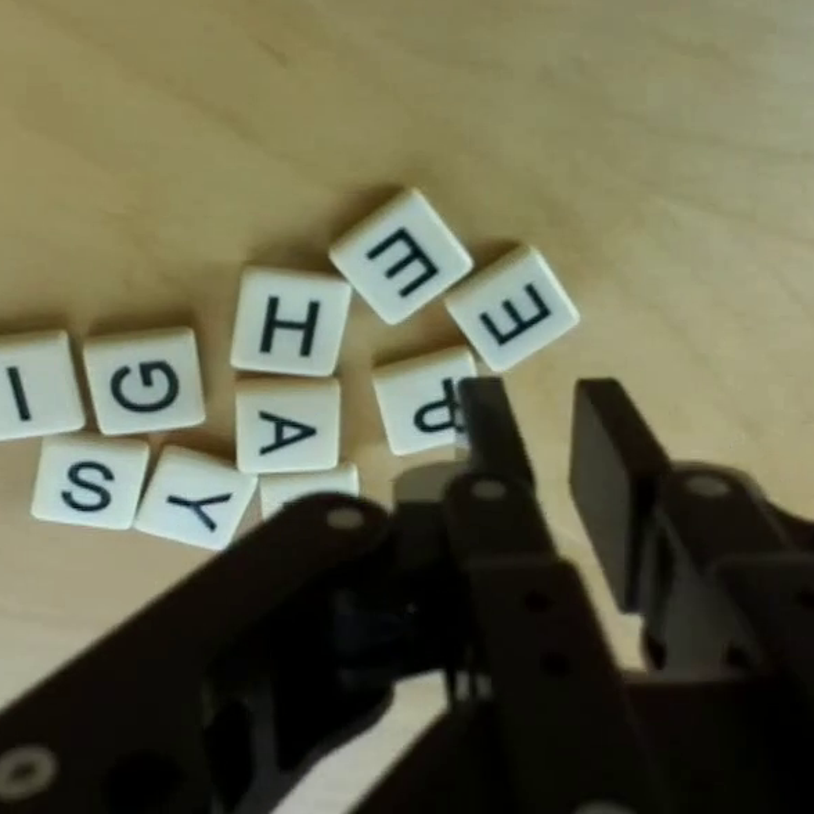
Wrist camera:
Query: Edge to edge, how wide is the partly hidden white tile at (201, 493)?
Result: 1.9 cm
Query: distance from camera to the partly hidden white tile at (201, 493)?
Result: About 19.0 cm.
